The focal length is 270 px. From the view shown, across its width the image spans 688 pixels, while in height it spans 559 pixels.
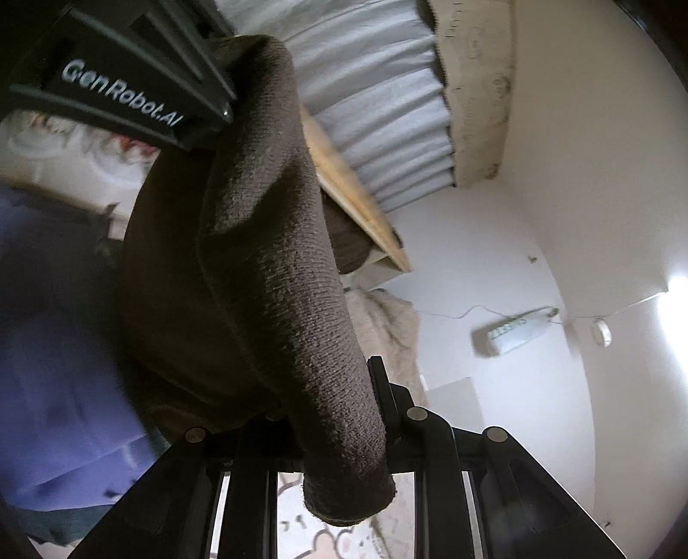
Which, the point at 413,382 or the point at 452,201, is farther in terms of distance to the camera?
the point at 452,201

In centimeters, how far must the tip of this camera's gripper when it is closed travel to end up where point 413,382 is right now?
83.8

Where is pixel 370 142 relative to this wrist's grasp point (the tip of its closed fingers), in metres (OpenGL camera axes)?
(0.067, 0.451, -0.517)

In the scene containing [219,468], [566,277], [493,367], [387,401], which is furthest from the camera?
[493,367]

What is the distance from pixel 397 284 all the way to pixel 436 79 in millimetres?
860

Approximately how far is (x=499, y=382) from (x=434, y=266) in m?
0.590

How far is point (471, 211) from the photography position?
42.13 inches

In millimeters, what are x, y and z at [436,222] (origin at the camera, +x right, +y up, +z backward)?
(417, 316, -1133)

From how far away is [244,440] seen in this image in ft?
0.222

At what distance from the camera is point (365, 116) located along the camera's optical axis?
542 millimetres

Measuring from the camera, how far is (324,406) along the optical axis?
0.062 metres

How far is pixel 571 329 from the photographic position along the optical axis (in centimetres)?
82.2

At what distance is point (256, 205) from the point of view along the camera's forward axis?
66 mm

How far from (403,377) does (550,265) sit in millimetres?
800

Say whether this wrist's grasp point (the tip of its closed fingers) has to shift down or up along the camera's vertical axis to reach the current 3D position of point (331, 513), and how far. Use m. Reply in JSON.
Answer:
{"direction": "down", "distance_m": 0.030}

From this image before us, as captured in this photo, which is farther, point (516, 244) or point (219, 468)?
point (516, 244)

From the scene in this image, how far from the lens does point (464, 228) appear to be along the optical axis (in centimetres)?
107.6

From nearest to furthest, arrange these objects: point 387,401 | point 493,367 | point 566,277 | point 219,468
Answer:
point 219,468 < point 387,401 < point 566,277 < point 493,367

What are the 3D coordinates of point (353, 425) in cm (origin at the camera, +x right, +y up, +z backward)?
(0.2, -3.5, -6.3)

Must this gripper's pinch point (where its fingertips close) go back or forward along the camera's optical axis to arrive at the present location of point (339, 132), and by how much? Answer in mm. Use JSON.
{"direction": "forward", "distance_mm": 445}

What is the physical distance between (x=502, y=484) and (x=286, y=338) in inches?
2.73

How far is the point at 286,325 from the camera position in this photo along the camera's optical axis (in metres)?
0.061

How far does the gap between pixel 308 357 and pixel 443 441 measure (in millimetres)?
45

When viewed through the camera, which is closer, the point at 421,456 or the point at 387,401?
the point at 421,456

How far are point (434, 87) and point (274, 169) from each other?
68.3 cm

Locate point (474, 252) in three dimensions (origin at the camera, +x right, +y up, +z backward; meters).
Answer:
(0.562, 0.171, -1.050)

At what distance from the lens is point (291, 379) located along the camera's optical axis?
6.2cm
